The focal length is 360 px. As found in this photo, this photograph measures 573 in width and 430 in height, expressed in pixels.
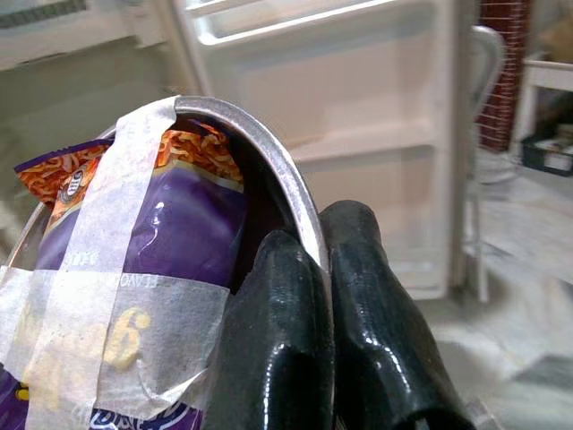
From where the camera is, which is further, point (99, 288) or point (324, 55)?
point (324, 55)

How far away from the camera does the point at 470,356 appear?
0.87 m

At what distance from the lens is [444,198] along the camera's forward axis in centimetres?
59.7

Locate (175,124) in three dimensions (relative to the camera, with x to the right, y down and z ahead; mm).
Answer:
(-38, -29, 123)

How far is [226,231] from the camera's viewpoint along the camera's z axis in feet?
0.36

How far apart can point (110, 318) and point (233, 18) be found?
0.49 m

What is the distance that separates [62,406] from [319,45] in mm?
505

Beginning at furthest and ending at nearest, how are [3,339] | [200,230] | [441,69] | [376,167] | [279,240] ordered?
[376,167], [441,69], [3,339], [200,230], [279,240]

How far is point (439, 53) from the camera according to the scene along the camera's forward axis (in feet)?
1.55

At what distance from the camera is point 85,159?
136 mm

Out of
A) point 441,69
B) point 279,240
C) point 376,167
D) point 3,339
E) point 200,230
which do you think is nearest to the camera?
point 279,240

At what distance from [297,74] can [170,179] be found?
46.9cm

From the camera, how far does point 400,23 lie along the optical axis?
0.47 m

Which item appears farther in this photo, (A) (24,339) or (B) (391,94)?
(B) (391,94)

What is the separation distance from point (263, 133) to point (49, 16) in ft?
2.20

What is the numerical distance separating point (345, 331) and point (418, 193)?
611 mm

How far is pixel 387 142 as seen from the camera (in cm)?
55.8

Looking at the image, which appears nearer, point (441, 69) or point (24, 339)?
point (24, 339)

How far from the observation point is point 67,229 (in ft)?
0.39

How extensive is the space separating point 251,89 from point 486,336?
0.82 metres

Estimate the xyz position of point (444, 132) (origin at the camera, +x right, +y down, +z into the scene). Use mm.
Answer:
(224, -112, 516)

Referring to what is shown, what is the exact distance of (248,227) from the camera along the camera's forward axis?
4.63 inches

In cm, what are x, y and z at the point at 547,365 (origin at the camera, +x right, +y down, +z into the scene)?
(60.0, 35.7, 83.4)
